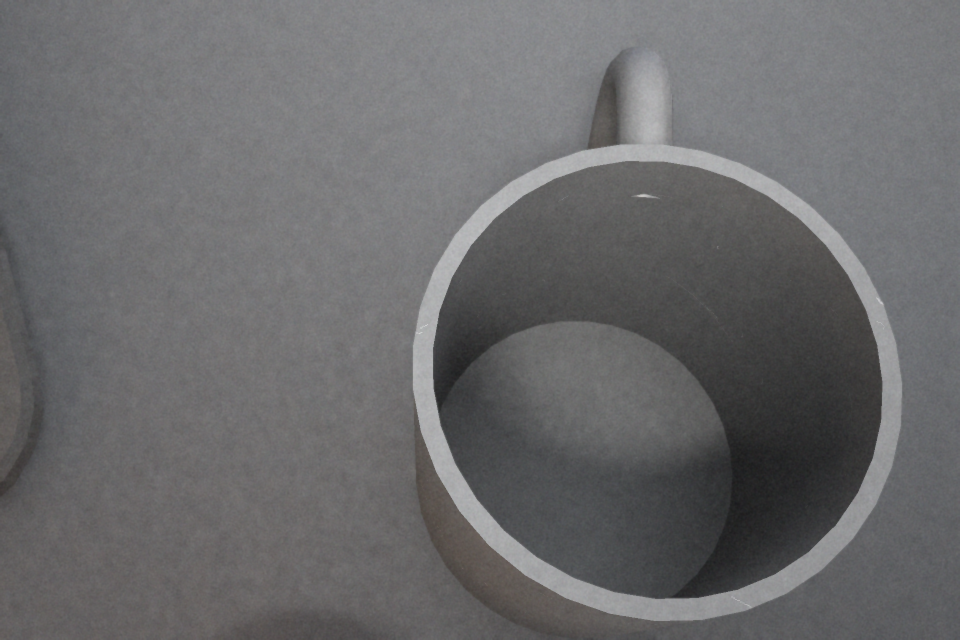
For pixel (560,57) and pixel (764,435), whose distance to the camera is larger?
pixel (560,57)
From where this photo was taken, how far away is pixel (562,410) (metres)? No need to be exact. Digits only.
0.25
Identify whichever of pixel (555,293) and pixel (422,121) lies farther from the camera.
pixel (422,121)
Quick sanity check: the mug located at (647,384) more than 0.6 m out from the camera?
No
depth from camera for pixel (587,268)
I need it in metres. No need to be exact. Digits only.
0.22
